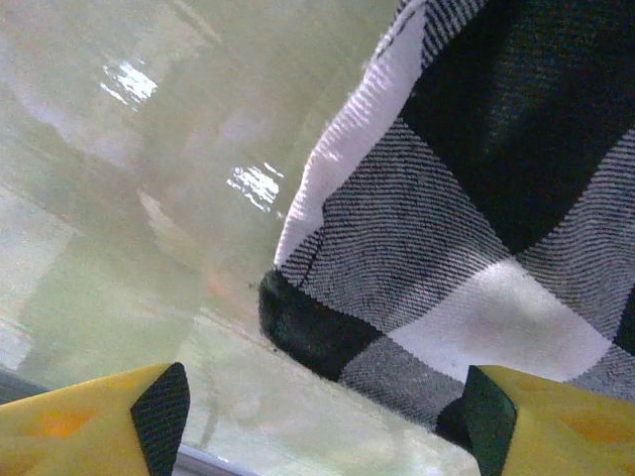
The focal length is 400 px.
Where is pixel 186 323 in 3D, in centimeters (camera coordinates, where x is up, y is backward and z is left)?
(-2.4, -11.4, 3.8)

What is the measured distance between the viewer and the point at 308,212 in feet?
0.26

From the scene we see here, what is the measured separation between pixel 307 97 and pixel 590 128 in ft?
0.17

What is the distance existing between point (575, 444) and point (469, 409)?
3.4 centimetres

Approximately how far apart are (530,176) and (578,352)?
4.7cm

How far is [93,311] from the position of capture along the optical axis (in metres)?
0.11

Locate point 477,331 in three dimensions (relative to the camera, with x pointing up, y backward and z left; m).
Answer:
(-0.023, -0.098, -0.040)

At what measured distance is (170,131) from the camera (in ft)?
0.27

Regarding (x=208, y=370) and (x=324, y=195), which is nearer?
(x=324, y=195)

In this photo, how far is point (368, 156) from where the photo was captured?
7.6 cm

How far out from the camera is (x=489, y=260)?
88 mm

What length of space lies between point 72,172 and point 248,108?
0.137 ft

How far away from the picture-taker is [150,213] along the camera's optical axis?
0.09 metres

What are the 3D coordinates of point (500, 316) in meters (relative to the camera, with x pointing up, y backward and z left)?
(-0.019, -0.095, -0.044)

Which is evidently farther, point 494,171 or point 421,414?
point 421,414

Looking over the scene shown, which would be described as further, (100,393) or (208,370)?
(208,370)

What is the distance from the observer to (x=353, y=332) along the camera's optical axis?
0.326 feet

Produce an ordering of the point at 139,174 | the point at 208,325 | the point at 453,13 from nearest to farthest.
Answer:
the point at 453,13, the point at 139,174, the point at 208,325

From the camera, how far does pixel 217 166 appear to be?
86 mm

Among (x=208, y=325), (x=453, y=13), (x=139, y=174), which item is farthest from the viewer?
(x=208, y=325)

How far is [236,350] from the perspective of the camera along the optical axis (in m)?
0.12

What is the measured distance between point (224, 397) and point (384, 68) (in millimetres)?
116

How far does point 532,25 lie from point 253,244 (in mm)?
72
